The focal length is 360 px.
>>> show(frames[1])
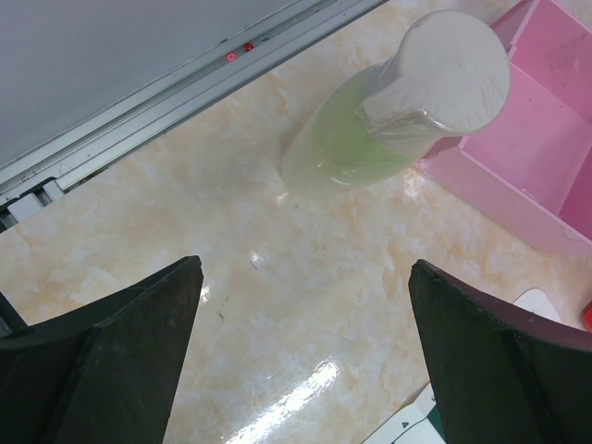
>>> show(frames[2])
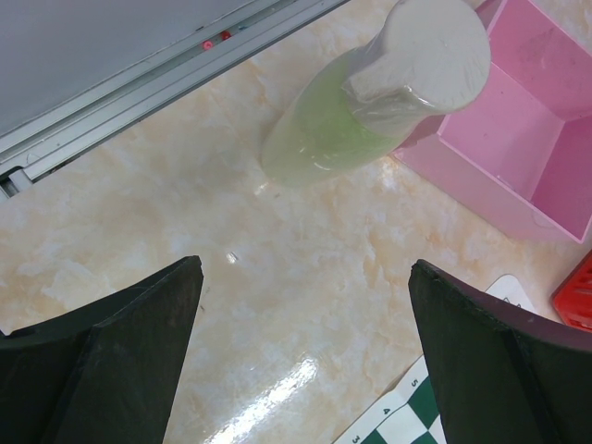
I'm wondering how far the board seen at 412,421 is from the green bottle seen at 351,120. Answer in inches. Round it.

Around 12 inches, point to point.

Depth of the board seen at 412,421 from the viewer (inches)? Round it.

Its depth is about 13 inches.

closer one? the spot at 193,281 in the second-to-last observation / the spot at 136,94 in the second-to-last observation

The spot at 193,281 in the second-to-last observation, I think.

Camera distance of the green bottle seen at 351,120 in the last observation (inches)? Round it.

Close to 7 inches.

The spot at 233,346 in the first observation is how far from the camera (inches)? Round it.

Close to 12 inches.

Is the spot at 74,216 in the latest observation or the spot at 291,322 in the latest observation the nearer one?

The spot at 74,216 in the latest observation is in front.

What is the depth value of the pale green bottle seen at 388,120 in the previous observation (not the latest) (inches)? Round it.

Around 5 inches.

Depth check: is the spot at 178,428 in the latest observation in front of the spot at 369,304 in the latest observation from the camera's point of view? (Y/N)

Y

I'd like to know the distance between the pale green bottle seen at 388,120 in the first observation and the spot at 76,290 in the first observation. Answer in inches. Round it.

roughly 10 inches

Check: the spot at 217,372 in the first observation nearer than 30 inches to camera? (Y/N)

Y

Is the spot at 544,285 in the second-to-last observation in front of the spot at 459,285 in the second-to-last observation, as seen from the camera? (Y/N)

N

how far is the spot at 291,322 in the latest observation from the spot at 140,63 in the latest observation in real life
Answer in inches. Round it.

Estimated: 10 inches.

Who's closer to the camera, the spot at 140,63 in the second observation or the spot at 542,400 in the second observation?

Looks like the spot at 542,400 in the second observation.

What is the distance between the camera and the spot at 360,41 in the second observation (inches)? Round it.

Looks like 13 inches.

